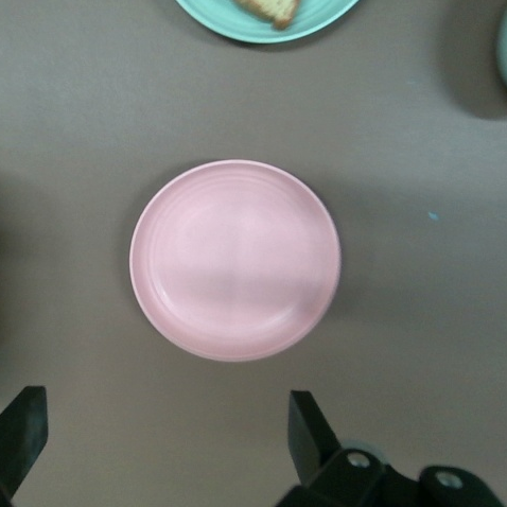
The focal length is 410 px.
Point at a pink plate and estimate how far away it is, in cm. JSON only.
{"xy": [234, 252], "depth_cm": 40.5}
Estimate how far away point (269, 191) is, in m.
0.39
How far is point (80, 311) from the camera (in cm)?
43.2
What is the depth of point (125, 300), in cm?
42.7
